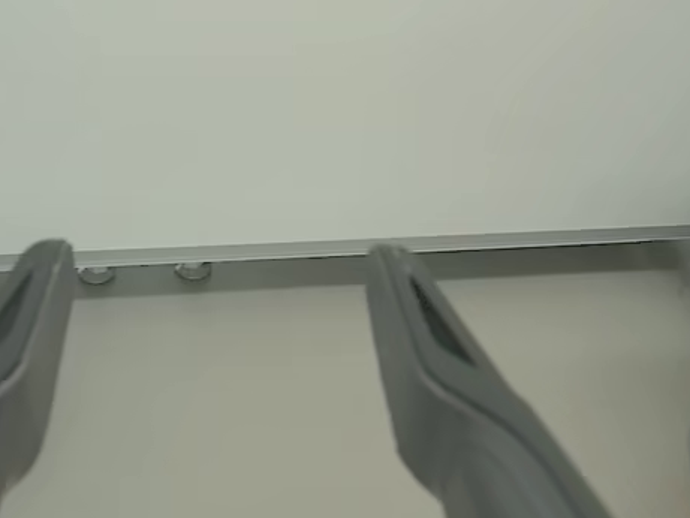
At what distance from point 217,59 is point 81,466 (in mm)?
346

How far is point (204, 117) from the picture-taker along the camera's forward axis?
1.932 ft

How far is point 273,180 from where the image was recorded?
65.1 centimetres

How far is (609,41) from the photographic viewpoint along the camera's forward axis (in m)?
0.656

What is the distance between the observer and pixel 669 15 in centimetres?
65.5

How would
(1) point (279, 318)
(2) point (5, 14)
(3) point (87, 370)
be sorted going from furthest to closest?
(1) point (279, 318), (3) point (87, 370), (2) point (5, 14)

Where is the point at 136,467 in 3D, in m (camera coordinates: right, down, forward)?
(-0.168, 0.171, 0.581)

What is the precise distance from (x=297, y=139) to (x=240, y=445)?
0.265m

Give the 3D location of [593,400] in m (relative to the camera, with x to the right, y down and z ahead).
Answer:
(0.223, 0.128, 0.729)

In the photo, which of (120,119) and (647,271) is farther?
(647,271)

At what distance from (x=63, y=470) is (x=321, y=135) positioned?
0.353 meters

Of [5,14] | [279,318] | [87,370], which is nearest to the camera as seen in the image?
[5,14]

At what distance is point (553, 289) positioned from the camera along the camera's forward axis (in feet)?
2.760

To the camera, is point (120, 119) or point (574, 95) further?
point (574, 95)

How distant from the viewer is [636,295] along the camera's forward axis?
857 millimetres

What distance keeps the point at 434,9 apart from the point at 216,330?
1.158 ft

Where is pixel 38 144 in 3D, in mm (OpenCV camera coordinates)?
(-248, -94, 558)

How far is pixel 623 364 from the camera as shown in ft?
2.537

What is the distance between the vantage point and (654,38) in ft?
2.183

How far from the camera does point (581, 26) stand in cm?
63.7

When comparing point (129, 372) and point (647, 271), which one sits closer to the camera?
point (129, 372)

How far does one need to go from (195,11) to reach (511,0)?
9.91 inches

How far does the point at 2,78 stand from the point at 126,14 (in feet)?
0.357
